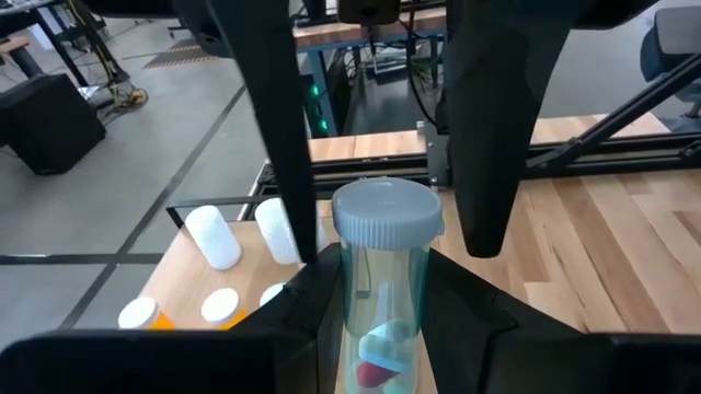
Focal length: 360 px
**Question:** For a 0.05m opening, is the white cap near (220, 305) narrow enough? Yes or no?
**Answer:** yes

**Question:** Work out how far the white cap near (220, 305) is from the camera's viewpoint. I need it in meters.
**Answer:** 0.247m

